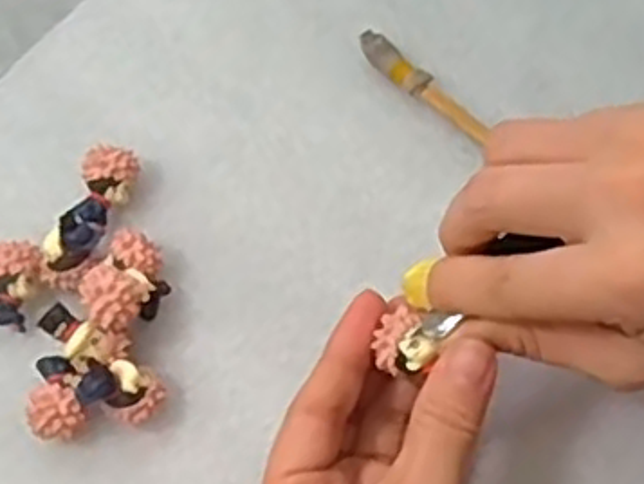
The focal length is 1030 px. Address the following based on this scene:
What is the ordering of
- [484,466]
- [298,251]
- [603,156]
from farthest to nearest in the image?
1. [298,251]
2. [484,466]
3. [603,156]

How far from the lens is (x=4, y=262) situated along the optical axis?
36.9 cm

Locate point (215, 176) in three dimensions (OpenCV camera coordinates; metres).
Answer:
(-0.039, -0.025, 0.395)

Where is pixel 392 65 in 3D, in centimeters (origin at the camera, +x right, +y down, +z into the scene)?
(2.8, -6.8, 39.8)

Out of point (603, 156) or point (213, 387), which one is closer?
point (603, 156)

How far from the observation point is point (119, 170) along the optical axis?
0.382 meters

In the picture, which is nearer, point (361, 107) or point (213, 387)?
point (213, 387)

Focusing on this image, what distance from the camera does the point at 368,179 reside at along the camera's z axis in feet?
1.273

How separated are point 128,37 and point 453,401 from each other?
0.219 metres

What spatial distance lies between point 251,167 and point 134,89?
60 mm

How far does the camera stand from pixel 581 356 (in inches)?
11.29

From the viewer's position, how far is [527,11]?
0.411 m

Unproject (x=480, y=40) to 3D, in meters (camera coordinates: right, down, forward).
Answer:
(0.064, -0.080, 0.408)

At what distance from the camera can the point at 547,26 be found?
407 millimetres

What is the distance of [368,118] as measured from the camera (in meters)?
0.399

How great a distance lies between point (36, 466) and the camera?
36.1cm

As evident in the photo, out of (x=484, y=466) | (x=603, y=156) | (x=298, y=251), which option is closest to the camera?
(x=603, y=156)

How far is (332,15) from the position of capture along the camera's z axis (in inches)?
16.50

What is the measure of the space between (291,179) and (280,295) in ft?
0.151

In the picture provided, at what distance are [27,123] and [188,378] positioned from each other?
0.406 feet

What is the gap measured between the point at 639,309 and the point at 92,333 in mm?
185

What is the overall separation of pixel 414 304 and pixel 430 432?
40mm

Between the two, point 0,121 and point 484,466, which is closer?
point 484,466
